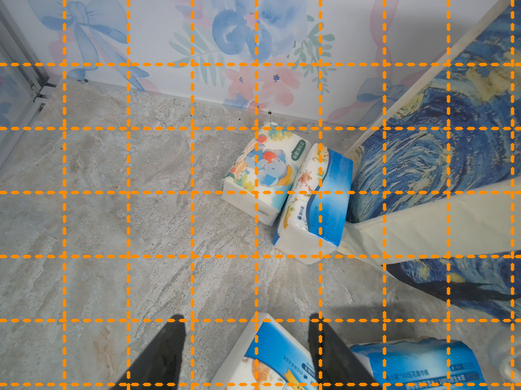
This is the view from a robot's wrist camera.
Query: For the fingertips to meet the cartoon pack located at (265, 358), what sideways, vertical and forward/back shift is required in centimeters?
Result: right: 1.6, down: 13.3, forward: 5.9
